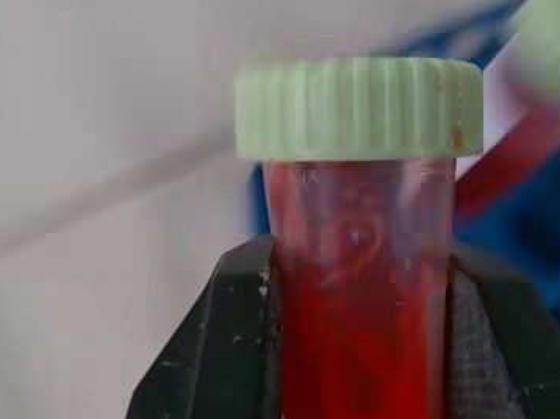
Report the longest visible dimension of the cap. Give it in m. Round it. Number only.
0.03
